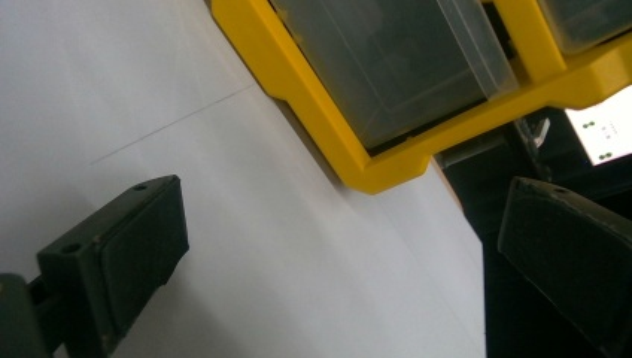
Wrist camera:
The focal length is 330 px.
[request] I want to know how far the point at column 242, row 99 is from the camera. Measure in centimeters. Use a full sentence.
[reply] From the lens, the point at column 242, row 99 is about 16.1 cm away.
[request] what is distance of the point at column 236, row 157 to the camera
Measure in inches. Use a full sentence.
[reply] The point at column 236, row 157 lies at roughly 5.7 in from the camera.
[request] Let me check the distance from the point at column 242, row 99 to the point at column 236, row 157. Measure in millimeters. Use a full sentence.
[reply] The distance from the point at column 242, row 99 to the point at column 236, row 157 is 35 mm.
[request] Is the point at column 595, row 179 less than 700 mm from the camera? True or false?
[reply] False.
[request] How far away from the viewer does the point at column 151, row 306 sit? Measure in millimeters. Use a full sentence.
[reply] Measured from the camera, the point at column 151, row 306 is 96 mm away.
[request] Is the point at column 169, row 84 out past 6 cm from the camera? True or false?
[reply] True.
